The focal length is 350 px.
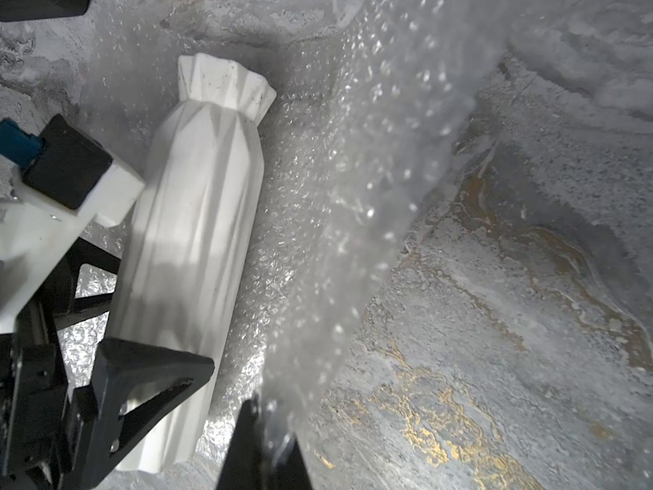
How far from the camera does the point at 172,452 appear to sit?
0.744 feet

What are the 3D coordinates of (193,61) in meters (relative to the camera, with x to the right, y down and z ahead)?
(-0.094, -0.120, 0.226)

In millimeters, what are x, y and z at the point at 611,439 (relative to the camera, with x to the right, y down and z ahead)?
(137, 89, 201)

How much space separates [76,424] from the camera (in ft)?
0.49

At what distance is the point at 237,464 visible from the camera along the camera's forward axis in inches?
2.80

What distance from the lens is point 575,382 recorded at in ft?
0.68

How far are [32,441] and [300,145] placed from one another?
22.8 centimetres

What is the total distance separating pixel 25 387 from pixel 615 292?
0.29 m

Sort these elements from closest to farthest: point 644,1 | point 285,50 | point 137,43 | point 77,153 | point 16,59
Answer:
point 77,153 < point 644,1 < point 285,50 < point 137,43 < point 16,59

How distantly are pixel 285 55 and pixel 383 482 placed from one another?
0.945ft

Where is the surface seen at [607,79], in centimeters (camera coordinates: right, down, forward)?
(14.9, -8.4, 21.0)

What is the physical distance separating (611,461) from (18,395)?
287 mm

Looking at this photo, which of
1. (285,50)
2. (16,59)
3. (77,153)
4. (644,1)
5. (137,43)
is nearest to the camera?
(77,153)

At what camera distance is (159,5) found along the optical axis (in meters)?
0.32

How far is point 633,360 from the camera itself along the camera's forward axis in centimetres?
20.0

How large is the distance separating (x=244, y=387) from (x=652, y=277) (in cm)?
24.5

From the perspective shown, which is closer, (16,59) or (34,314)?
(34,314)

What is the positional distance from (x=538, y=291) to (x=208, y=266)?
19.3 centimetres

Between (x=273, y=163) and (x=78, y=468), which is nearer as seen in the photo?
(x=78, y=468)

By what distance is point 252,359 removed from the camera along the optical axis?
0.854 feet

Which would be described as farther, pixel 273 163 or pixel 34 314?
pixel 273 163

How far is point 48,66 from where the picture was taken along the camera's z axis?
1.212 feet

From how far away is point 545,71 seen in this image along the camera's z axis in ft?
0.71
